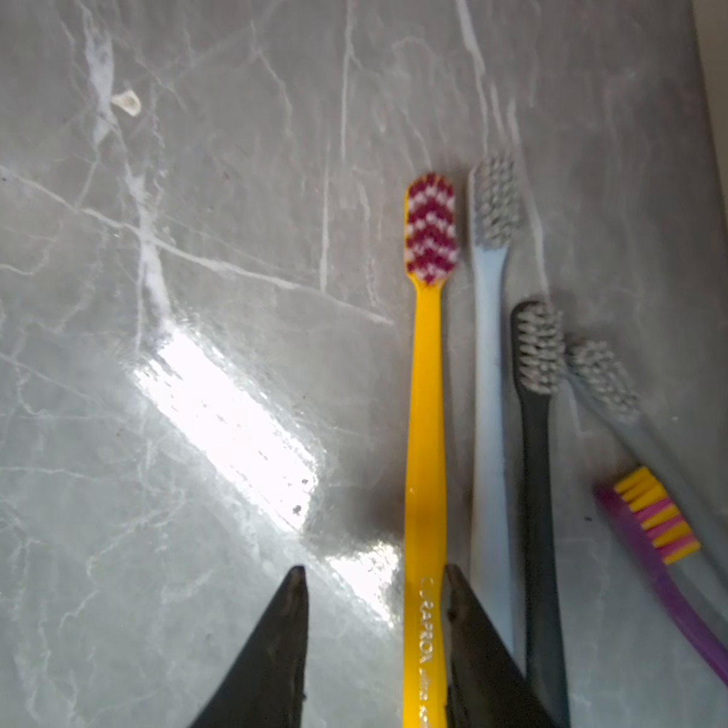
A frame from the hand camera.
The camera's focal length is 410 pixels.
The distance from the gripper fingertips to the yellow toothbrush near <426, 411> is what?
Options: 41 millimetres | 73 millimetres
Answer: 41 millimetres
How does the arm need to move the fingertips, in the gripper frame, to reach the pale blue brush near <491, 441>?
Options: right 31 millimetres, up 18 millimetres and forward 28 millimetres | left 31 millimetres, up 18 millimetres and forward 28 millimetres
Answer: right 31 millimetres, up 18 millimetres and forward 28 millimetres
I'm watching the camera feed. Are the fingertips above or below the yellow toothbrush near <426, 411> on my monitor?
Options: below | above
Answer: below
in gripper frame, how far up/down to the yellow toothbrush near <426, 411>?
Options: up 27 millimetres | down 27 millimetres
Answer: up 27 millimetres
